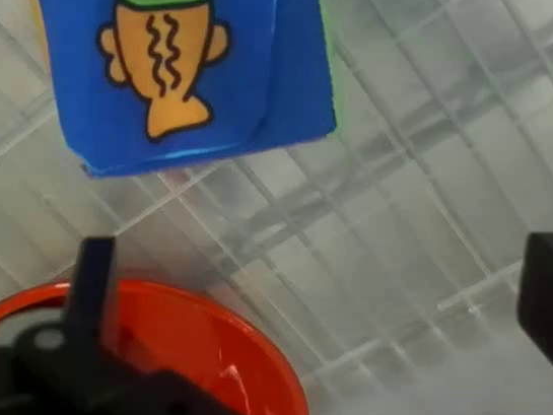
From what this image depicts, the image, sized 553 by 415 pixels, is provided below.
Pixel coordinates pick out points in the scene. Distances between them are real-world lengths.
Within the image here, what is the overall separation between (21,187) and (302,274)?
0.132 m

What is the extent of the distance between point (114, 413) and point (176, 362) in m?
0.270

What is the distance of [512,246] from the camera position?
0.345 metres

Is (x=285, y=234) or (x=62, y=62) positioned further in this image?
(x=285, y=234)

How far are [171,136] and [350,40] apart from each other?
4.51 inches

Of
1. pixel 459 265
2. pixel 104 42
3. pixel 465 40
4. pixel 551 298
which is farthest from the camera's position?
pixel 459 265

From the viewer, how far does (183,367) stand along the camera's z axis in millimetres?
355

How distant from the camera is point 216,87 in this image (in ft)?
0.663

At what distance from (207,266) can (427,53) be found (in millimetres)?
133

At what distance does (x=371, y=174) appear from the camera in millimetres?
323

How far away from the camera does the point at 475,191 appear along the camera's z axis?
330mm

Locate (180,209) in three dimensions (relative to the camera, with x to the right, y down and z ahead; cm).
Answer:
(-4.3, 0.1, 32.5)

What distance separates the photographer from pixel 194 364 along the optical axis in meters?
0.350

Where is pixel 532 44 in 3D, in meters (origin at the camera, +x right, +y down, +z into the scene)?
(0.098, -0.064, 0.300)

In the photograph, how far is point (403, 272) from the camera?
34.9 centimetres

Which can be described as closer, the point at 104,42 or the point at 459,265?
the point at 104,42

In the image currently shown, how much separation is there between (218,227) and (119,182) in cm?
4.9

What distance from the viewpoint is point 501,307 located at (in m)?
0.361

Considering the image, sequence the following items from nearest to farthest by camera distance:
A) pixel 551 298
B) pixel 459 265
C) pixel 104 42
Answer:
pixel 551 298, pixel 104 42, pixel 459 265

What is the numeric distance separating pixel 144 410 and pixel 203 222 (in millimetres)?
239

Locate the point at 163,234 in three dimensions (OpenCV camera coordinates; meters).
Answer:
(-0.051, 0.012, 0.331)

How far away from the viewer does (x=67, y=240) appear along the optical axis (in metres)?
0.329
